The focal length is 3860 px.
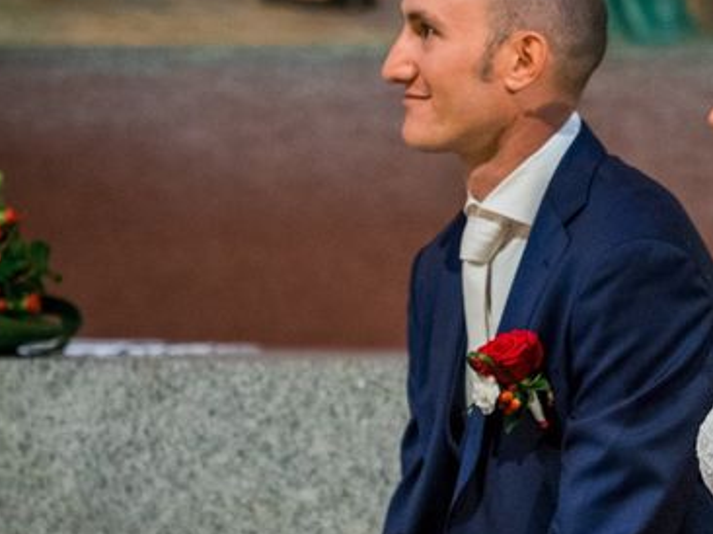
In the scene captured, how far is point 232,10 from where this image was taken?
1046cm

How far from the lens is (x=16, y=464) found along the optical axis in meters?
8.62

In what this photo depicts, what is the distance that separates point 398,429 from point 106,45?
7.62 feet

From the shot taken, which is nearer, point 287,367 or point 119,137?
point 287,367

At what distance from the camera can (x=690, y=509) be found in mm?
6360

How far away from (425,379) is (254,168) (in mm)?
3582

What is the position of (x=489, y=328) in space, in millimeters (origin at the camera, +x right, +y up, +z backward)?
(232, -107, -6702)

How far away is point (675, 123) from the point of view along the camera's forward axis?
10.1 m

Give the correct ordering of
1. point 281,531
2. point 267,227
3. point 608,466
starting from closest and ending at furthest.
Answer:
point 608,466
point 281,531
point 267,227

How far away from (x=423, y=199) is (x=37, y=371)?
1.90m

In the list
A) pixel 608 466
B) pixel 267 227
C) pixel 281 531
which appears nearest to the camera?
pixel 608 466

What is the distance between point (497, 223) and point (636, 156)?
3.41 meters

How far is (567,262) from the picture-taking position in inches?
252

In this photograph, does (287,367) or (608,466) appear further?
(287,367)

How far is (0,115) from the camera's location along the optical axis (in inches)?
416

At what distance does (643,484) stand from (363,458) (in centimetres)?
247

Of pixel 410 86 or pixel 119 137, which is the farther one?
pixel 119 137

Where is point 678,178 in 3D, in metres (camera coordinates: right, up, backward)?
(0.84, 0.23, -10.03)

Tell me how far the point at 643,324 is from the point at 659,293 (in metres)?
0.10

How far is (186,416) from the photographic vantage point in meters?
8.62

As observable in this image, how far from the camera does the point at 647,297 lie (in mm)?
6300

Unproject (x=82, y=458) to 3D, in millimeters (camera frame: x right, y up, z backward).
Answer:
(-610, -428, -8614)

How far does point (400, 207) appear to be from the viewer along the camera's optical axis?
10.3m
